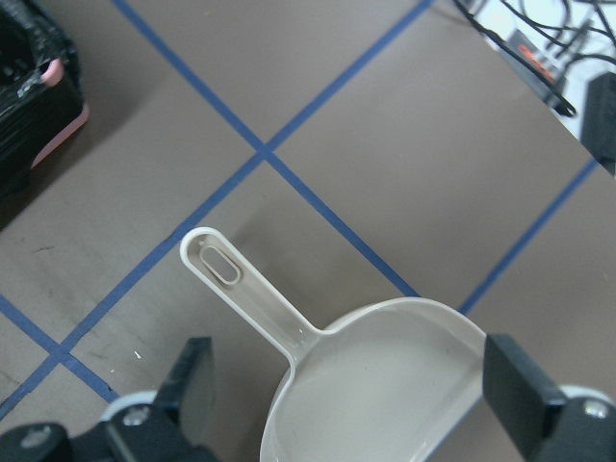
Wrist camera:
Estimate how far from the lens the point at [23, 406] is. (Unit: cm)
approx. 36.0 cm

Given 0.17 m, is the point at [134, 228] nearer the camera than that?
no

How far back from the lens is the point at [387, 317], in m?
approx. 0.404 m

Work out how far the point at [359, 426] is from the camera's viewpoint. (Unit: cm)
approx. 39.8 cm

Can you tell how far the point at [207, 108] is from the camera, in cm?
approx. 39.9 cm

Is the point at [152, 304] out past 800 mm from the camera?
no

